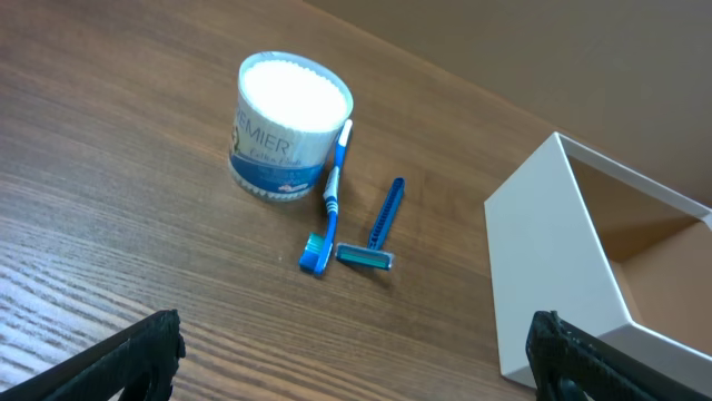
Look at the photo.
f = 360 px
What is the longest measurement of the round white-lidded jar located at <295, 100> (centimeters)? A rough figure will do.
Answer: Somewhere around 11 cm.
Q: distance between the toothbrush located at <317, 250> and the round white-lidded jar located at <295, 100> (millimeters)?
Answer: Around 105 mm.
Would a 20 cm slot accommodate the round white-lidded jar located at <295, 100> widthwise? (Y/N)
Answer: Y
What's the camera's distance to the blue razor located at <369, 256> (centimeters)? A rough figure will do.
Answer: About 27 cm from the camera.
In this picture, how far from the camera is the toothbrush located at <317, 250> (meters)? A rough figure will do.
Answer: Approximately 0.26 m.
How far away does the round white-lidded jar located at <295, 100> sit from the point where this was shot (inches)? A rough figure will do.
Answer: About 10 in from the camera.
